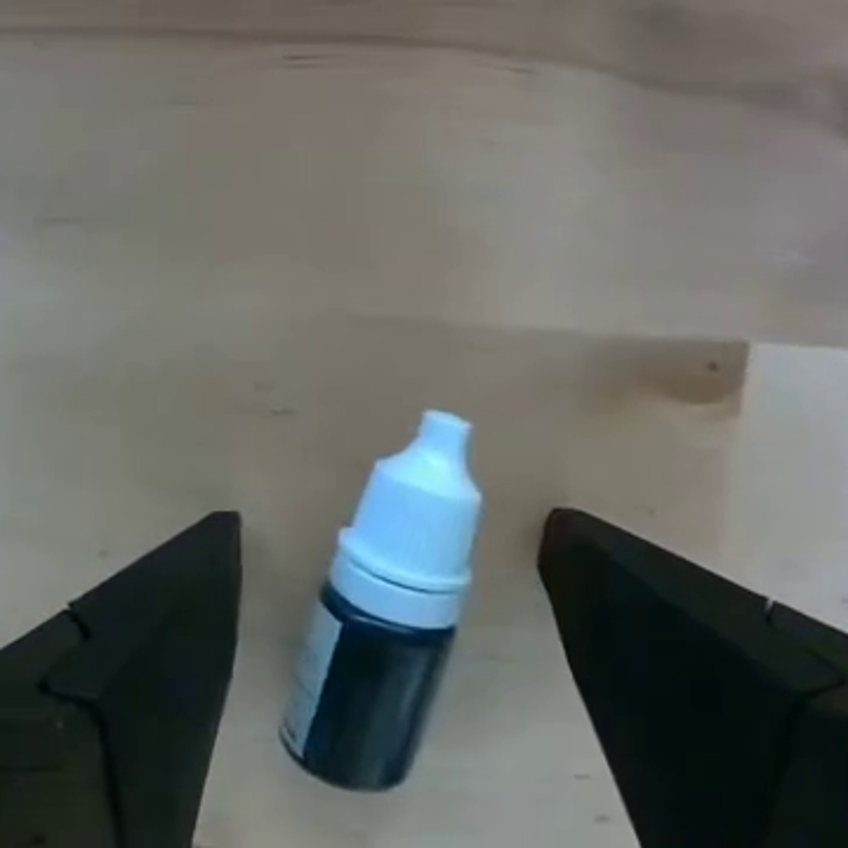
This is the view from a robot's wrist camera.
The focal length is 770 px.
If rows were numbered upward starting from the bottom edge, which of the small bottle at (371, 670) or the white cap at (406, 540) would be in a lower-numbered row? the small bottle
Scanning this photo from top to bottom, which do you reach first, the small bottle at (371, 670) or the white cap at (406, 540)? the white cap
